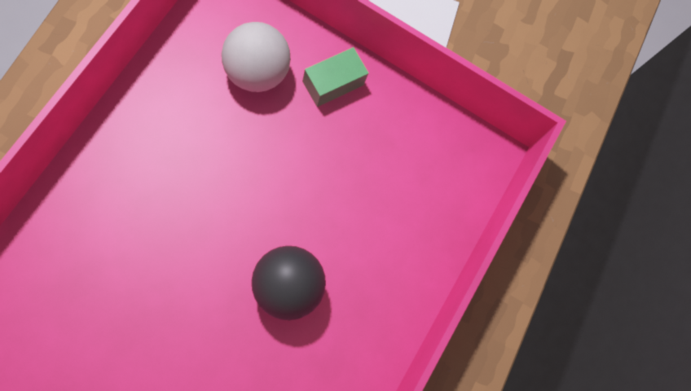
From the viewpoint of this photo, the ball located at (288, 283) is 62.7cm away.
The estimated distance from the ball located at (288, 283) to the block located at (335, 76) is 21.7cm.
Relative to the camera, the spot at pixel (377, 361) sits at a depth of 68.5cm.
Taking depth into account, the spot at pixel (283, 294) and the spot at pixel (224, 365) are 9.7cm apart.
In camera coordinates, the block located at (335, 76) has a depth of 72.3cm.
Along the camera's viewing axis, the spot at pixel (224, 365) is 66.5cm out.
The z-distance from the camera to the spot at pixel (10, 197) is 65.4cm.
